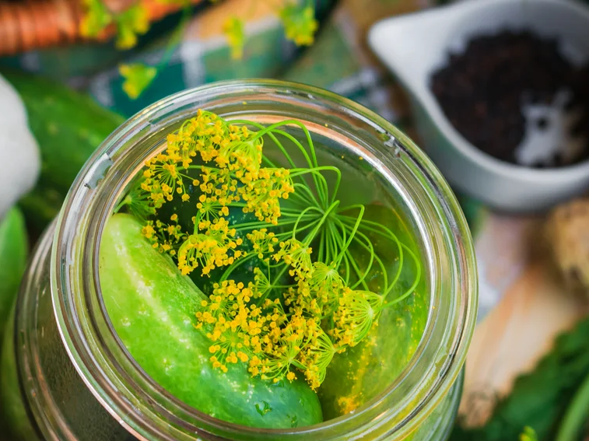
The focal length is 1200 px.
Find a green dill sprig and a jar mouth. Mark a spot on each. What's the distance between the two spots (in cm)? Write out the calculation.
Green dill sprig: at (272, 245), depth ≈ 27.0 cm
Jar mouth: at (200, 426), depth ≈ 26.1 cm
Difference across the image ≈ 4.3 cm
Depth difference = 27.0 − 26.1 = 0.9 cm
Straight-line distance = √(difference across the image² + depth difference²) = √(4.3² + 0.9²) = 4.4 cm
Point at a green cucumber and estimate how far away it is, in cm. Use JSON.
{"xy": [177, 338], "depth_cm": 27.3}
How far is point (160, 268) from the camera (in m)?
0.275
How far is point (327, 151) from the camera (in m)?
0.293
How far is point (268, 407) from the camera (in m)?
0.275
